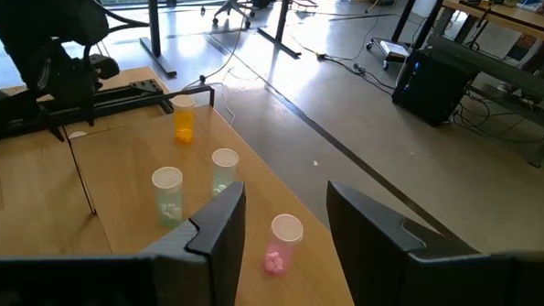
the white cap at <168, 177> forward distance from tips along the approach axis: 0.138m
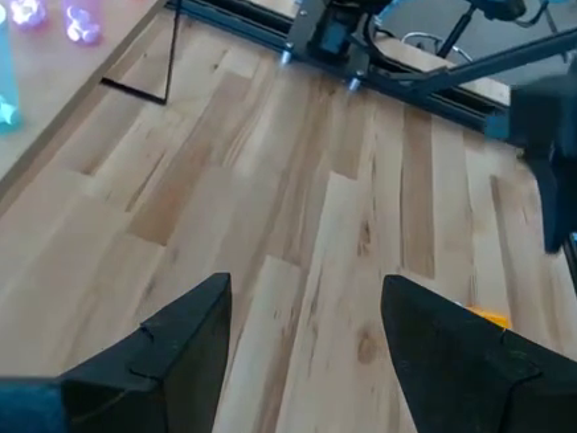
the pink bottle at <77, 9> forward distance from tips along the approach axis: 0.205m
